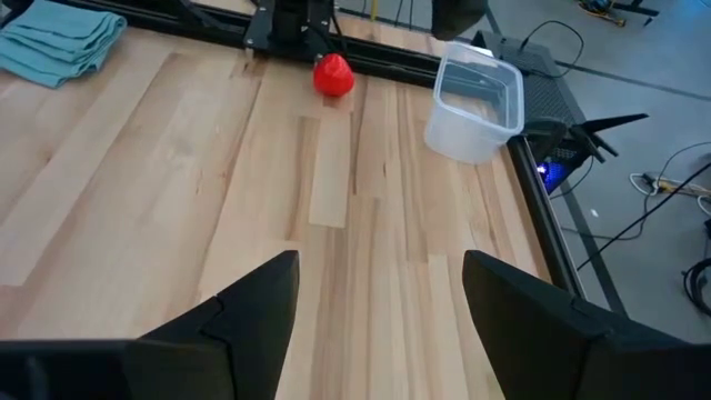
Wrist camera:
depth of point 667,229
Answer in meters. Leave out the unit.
1.84
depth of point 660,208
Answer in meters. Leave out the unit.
1.94
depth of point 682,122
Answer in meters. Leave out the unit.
2.56
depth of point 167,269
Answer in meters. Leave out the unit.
0.34
